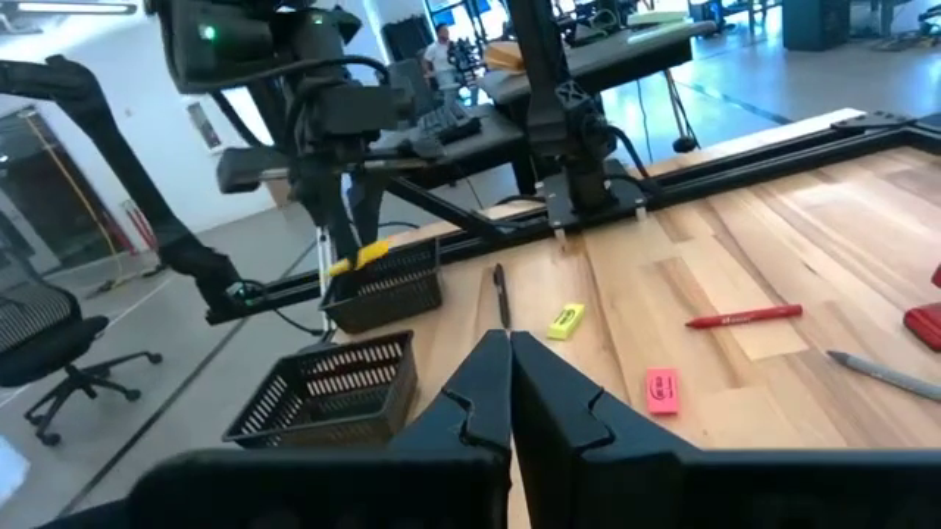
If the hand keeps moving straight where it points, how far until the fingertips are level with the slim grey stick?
0.150 m.

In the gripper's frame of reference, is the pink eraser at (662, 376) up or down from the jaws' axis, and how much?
0.152 m down.

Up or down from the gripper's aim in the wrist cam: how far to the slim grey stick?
0.116 m down.

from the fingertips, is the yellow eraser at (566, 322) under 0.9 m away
Yes.

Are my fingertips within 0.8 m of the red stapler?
Yes.

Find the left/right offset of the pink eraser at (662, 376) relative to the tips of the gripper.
0.140 m right.

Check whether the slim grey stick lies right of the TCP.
Yes.

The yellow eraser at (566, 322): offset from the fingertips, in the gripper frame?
0.087 m right, then 0.160 m down, then 0.323 m forward.

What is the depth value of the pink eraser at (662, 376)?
0.366 m.

